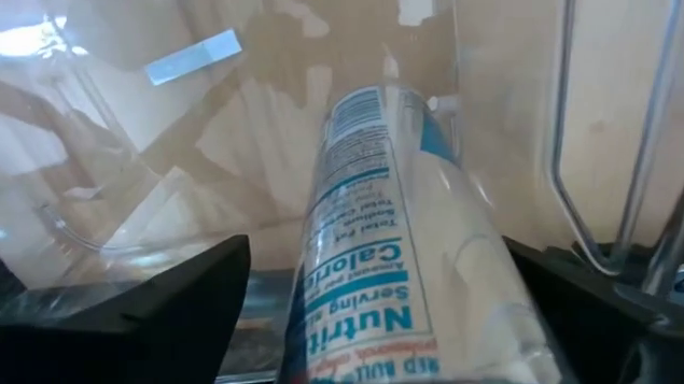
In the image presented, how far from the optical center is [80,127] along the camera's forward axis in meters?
0.17

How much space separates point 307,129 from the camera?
17.2 centimetres

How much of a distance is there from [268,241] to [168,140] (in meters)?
0.08

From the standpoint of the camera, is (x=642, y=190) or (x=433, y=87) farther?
(x=642, y=190)

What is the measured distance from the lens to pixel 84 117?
0.17 metres

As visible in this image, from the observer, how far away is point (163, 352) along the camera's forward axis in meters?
0.06

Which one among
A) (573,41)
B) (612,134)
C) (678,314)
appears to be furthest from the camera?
(612,134)

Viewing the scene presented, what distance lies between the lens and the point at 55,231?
209mm

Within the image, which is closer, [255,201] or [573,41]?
[573,41]

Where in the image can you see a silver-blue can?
(396,215)

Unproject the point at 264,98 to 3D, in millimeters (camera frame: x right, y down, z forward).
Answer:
(-36, -44, 163)

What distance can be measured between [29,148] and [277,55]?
142mm

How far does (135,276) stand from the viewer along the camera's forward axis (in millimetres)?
229

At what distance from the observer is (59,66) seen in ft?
0.51

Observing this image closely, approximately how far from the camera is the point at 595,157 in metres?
0.18

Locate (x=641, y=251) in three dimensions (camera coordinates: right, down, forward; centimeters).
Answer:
(17.9, 3.5, 21.0)

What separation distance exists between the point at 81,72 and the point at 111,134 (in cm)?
3.1

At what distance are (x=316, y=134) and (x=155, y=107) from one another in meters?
0.08
